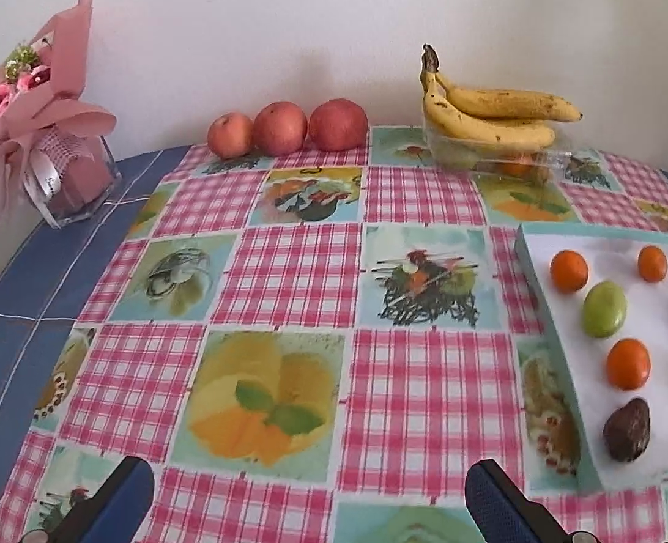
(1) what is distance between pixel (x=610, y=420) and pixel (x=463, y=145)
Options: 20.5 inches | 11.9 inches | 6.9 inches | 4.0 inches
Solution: 11.9 inches
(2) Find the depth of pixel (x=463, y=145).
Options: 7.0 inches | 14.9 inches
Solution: 14.9 inches
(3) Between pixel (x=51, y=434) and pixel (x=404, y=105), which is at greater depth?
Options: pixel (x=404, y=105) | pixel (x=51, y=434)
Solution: pixel (x=404, y=105)
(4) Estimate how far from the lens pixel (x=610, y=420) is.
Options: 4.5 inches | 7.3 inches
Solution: 7.3 inches
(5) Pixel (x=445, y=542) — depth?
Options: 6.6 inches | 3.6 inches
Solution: 6.6 inches
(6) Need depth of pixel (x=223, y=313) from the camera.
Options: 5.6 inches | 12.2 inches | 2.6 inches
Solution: 12.2 inches
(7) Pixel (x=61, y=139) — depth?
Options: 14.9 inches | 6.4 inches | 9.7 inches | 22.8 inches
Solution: 14.9 inches
